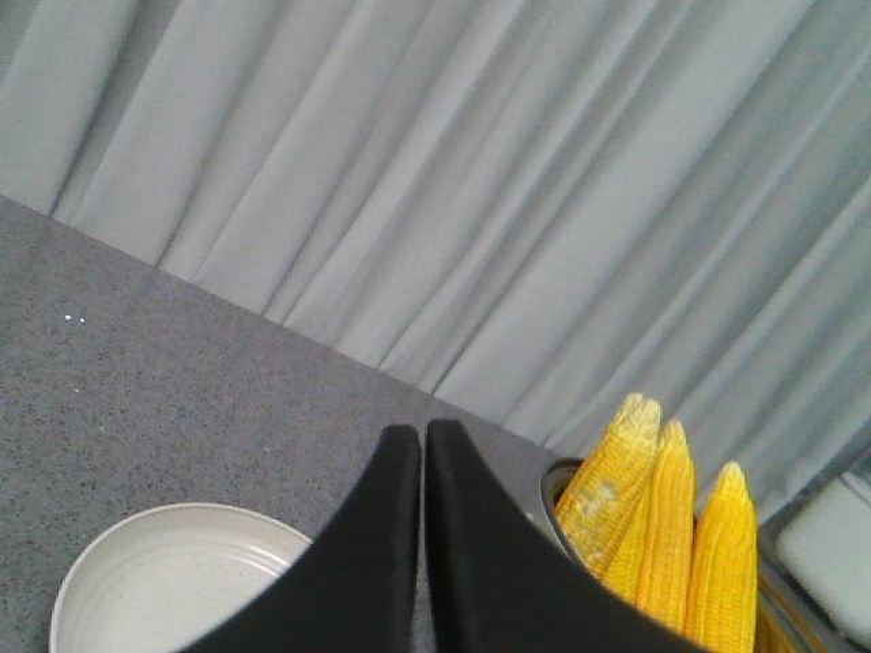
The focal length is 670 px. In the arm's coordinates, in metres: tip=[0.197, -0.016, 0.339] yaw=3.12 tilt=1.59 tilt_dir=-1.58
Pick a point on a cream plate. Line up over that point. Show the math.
Cream plate: pixel (177, 567)
Spot straight below the gripper: below the image
Error right in the image ≈ -0.003 m
Error up in the image ≈ 0.225 m
Image right, in the arm's axes = (cos(yaw), sin(yaw)) = (cos(3.12), sin(3.12)) = (-1.000, 0.022)
Image up, in the arm's axes = (-sin(yaw), cos(yaw)) = (-0.022, -1.000)
Move = error right × image right + error up × image up = -0.003 × (-1.000, 0.022) + 0.225 × (-0.022, -1.000) = (-0.002, -0.225) m
Target = tip + move = (0.197, -0.016) + (-0.002, -0.225) = (0.195, -0.241) m
Length of the move = √((-0.002)² + (-0.225)²) = 0.225 m
Lined up already (within 0.02 m)? 0.225 ≥ 0.02, so no
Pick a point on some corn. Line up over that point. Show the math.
Corn: pixel (596, 504)
Spot straight below the gripper: below the image
Error right in the image ≈ 0.223 m
Error up in the image ≈ 0.281 m
Image right, in the arm's axes = (cos(yaw), sin(yaw)) = (cos(3.12), sin(3.12)) = (-1.000, 0.022)
Image up, in the arm's axes = (-sin(yaw), cos(yaw)) = (-0.022, -1.000)
Move = error right × image right + error up × image up = 0.223 × (-1.000, 0.022) + 0.281 × (-0.022, -1.000) = (-0.229, -0.276) m
Target = tip + move = (0.197, -0.016) + (-0.229, -0.276) = (-0.032, -0.292) m
Length of the move = √((-0.229)² + (-0.276)²) = 0.359 m
Lined up already (within 0.02 m)? 0.359 ≥ 0.02, so no
